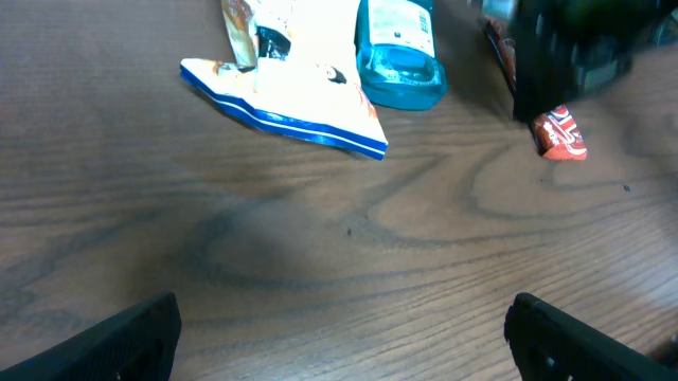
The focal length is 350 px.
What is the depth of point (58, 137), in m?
0.20
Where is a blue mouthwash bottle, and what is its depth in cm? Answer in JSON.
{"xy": [400, 70], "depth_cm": 26.8}
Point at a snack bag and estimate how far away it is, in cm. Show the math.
Location: (295, 95)
Endpoints: (185, 79), (359, 79)
Apparent size = 359 − 185 = 174 px
Real size ≈ 11.7 cm
Distance from the camera = focal length × real size / apparent size = 350 × 11.7 / 174 = 23.5 cm
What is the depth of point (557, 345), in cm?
7.4
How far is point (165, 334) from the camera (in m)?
0.09
